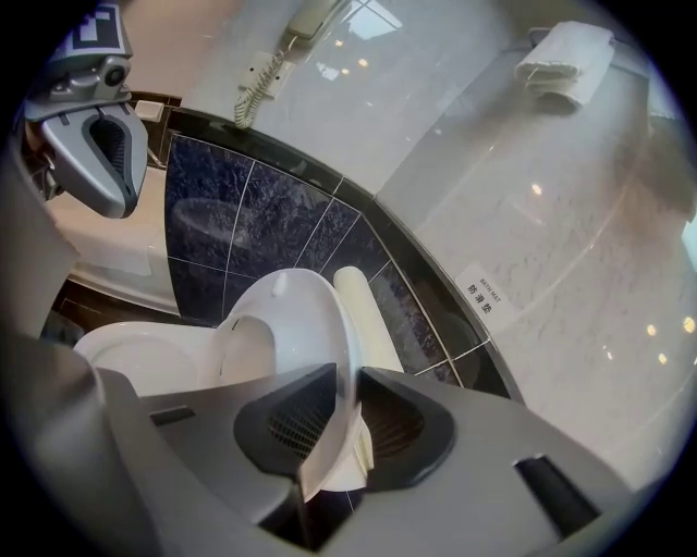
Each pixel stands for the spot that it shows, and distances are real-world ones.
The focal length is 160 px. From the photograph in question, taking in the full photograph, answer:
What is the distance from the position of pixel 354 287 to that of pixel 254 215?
0.36m

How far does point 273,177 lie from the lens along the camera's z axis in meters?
0.36

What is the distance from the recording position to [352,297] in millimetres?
331

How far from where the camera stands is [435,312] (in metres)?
0.25

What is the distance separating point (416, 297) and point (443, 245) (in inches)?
4.15

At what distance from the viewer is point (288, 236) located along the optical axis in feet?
1.65

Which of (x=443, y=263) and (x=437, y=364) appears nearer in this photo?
(x=437, y=364)

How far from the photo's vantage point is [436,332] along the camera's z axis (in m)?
0.24

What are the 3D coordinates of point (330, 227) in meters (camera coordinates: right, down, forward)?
(-0.062, -0.183, 0.517)

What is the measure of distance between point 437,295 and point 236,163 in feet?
1.72

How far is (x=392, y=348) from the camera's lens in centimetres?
27.8

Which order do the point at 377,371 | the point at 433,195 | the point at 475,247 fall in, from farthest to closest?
the point at 433,195 → the point at 475,247 → the point at 377,371

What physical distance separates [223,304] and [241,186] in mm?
545

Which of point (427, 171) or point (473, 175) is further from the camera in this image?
point (427, 171)

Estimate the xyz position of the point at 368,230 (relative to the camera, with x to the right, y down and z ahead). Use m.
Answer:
(0.054, -0.153, 0.451)

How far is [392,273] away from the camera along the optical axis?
348 mm

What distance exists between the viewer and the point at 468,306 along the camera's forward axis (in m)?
0.21

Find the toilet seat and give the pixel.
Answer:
(286, 325)
